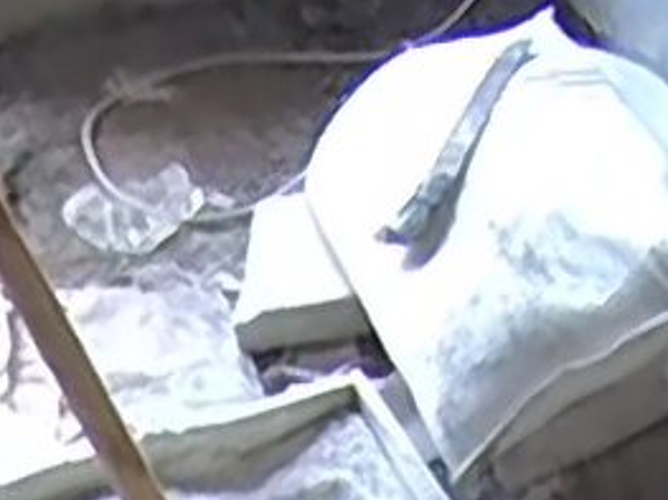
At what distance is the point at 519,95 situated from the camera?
188.9 centimetres

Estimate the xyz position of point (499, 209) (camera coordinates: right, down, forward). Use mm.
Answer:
(181, -45, 1766)

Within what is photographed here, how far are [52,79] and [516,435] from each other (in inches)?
40.06

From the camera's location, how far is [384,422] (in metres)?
1.693

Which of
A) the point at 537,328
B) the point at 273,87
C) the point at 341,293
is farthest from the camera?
the point at 273,87

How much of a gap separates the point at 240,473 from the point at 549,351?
1.122ft

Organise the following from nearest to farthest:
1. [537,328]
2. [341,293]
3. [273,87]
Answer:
[537,328] < [341,293] < [273,87]

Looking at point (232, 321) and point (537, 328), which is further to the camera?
point (232, 321)

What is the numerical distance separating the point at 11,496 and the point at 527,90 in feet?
2.426

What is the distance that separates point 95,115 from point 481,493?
0.871m

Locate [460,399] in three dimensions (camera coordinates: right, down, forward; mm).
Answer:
(129, 152, 1638)

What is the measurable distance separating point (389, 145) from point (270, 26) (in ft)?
1.831

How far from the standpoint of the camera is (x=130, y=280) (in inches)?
79.17

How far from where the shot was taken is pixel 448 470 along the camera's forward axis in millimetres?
1644

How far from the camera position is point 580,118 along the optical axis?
1846mm

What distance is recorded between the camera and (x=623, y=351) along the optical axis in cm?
167.1

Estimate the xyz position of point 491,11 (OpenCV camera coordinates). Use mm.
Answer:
(237, -361, 2434)

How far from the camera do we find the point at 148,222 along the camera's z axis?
82.43 inches

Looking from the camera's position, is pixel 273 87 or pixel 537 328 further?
pixel 273 87

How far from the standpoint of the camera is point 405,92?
2017 millimetres

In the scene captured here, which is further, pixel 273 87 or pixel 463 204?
pixel 273 87

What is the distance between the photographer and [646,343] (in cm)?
167.2

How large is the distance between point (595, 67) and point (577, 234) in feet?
1.087
